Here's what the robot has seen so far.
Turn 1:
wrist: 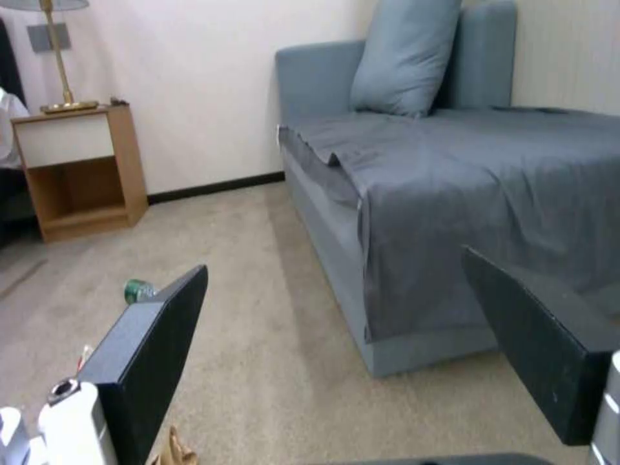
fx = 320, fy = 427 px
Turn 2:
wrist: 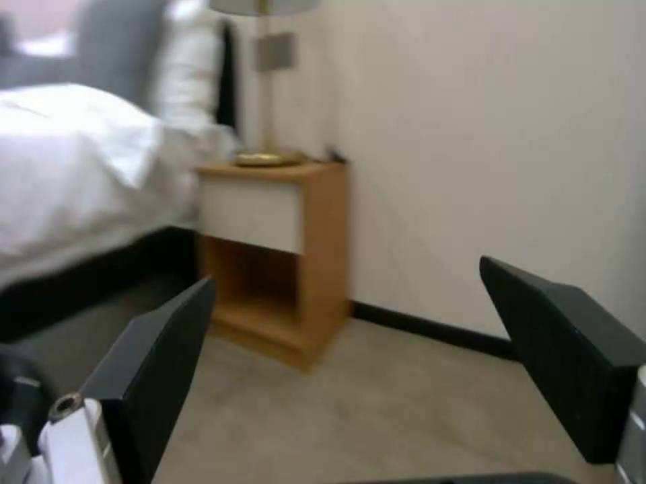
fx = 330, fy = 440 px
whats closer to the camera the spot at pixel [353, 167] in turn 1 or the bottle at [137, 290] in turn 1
spot at pixel [353, 167] in turn 1
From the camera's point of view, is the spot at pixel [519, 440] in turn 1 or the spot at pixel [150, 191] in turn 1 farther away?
spot at pixel [150, 191] in turn 1
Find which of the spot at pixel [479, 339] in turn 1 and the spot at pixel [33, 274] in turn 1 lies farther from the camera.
spot at pixel [33, 274] in turn 1
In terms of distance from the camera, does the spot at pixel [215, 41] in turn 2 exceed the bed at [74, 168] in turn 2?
Yes.
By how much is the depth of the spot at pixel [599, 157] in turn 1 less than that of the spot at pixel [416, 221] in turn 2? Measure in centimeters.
50.0
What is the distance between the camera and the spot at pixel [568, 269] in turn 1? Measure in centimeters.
55.9
